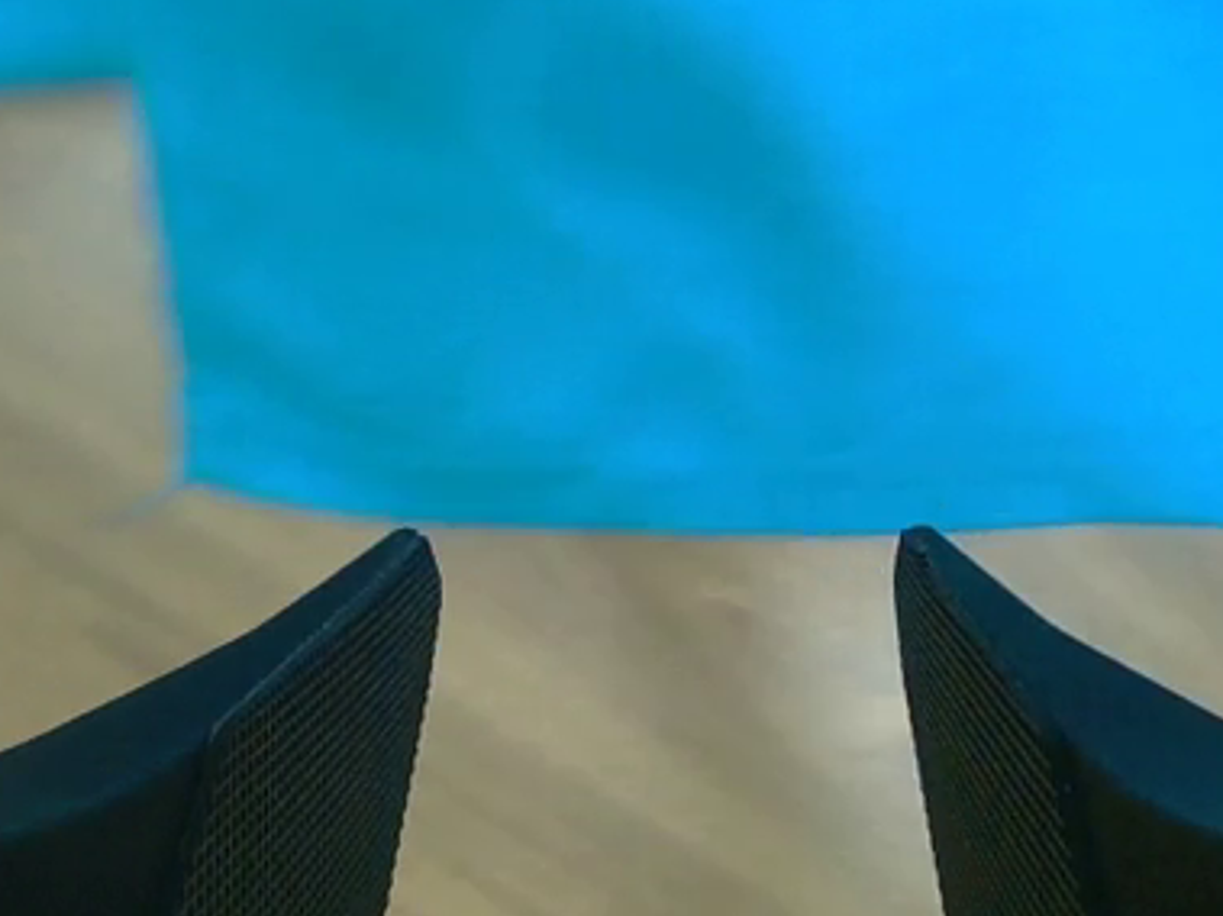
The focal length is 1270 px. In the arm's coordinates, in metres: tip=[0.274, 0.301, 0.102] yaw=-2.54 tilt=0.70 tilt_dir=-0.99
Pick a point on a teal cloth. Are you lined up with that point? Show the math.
Teal cloth: at (824, 72)
Where the gripper would land if it went straight down: (667, 424)
Gap right in the image ≈ 0.028 m
Gap up in the image ≈ 0.062 m
Image right, in the arm's axes = (cos(yaw), sin(yaw)) = (cos(-2.54), sin(-2.54)) = (-0.824, -0.566)
Image up, in the arm's axes = (-sin(yaw), cos(yaw)) = (0.566, -0.824)
Move = gap right × image right + gap up × image up = 0.028 × (-0.824, -0.566) + 0.062 × (0.566, -0.824) = (0.012, -0.067) m
New position = tip + move = (0.274, 0.301) + (0.012, -0.067) = (0.286, 0.234) m
Length of the move = √(0.012² + (-0.067)²) = 0.068 m
Lined up (within 0.02 m)? 0.068 ≥ 0.02, so no
